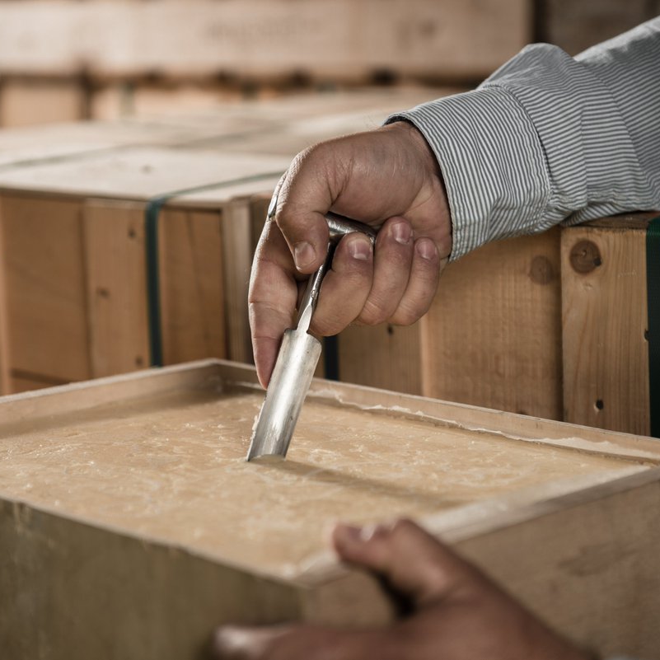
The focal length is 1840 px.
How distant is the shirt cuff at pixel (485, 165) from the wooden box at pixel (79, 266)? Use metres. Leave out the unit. 0.42
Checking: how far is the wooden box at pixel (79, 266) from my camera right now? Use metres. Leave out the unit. 1.48
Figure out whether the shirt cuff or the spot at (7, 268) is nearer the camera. shirt cuff
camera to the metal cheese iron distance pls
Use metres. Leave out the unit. 1.06
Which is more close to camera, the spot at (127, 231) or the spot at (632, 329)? spot at (632, 329)
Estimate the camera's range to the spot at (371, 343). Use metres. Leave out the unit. 1.32
